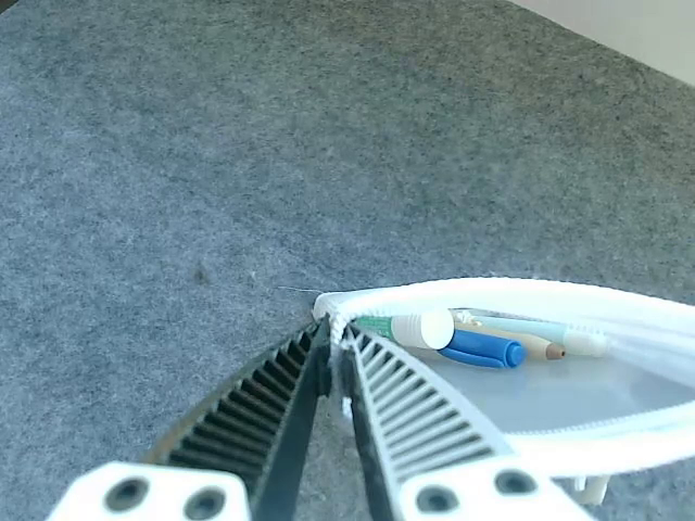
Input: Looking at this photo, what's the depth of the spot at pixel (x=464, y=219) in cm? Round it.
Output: 33 cm
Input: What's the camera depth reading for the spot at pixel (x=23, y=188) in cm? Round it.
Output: 32 cm
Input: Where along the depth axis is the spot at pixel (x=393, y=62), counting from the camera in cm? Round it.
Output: 37 cm
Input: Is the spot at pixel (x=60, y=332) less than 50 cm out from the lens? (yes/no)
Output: yes
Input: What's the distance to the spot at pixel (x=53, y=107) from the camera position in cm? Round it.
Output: 34 cm
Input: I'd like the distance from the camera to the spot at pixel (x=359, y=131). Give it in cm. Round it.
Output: 35 cm
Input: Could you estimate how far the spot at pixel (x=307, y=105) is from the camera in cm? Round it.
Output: 35 cm
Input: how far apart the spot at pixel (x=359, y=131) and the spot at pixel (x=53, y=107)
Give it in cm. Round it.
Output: 21 cm
